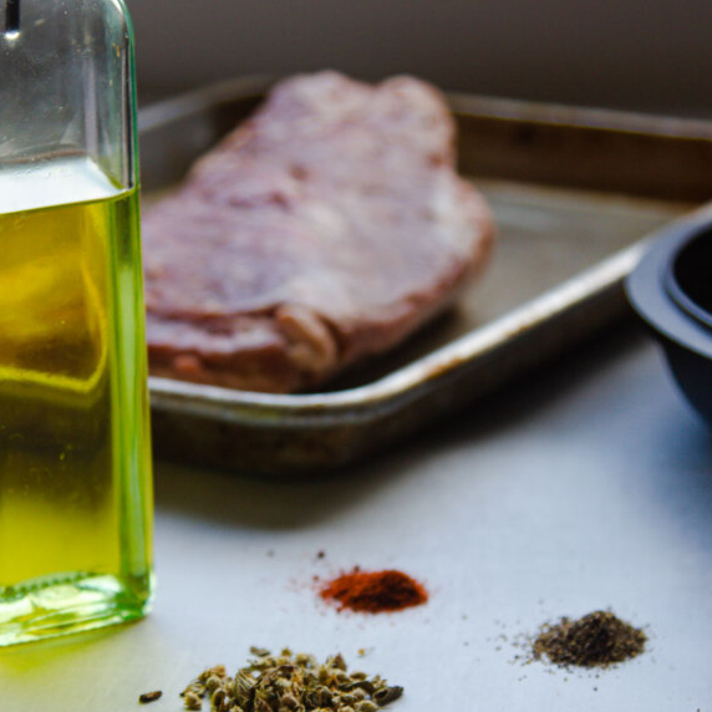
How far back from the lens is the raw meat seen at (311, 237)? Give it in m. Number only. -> 0.916
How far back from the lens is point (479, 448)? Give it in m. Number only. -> 0.836
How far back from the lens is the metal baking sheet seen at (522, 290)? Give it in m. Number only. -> 0.988
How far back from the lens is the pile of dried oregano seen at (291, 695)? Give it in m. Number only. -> 0.657
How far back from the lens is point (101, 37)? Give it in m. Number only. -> 0.659
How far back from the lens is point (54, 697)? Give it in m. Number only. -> 0.664
